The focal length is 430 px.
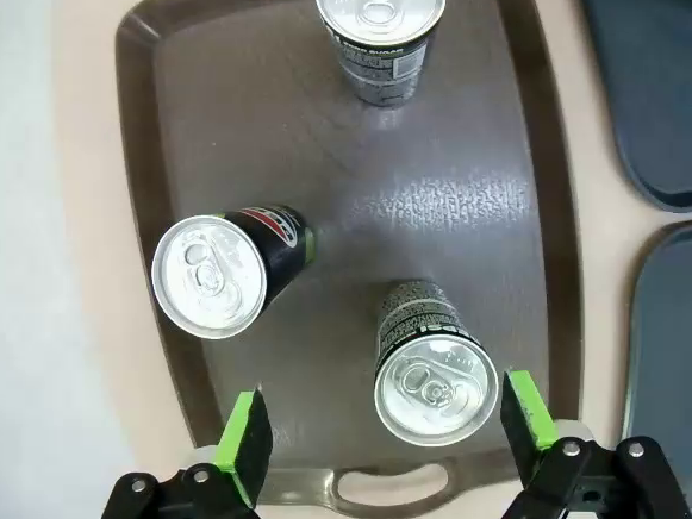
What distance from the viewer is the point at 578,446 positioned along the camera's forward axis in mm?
87

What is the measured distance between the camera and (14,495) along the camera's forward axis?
379 millimetres

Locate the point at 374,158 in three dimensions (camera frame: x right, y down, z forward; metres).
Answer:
(0.018, -0.065, 0.273)

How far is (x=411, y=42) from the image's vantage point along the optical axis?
0.499 feet

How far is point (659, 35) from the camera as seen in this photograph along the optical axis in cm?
23.7

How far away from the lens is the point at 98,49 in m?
0.273

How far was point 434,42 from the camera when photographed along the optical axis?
10.09 inches

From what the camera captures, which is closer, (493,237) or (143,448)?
(493,237)

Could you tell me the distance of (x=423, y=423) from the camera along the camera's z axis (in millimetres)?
174

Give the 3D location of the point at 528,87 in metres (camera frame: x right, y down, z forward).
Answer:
(0.119, -0.115, 0.252)

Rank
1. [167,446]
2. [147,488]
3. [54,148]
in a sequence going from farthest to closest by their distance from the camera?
[167,446], [54,148], [147,488]

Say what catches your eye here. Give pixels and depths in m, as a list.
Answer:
- Pepsi can [435, 385]: 0.171 m

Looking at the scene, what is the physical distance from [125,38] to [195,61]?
0.190 ft

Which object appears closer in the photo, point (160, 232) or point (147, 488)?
point (147, 488)

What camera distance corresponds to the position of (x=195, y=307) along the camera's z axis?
17.5 centimetres

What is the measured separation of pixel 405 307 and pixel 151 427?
0.838ft

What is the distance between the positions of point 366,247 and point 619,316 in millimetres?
200

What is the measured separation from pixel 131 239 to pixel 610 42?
38.5 centimetres
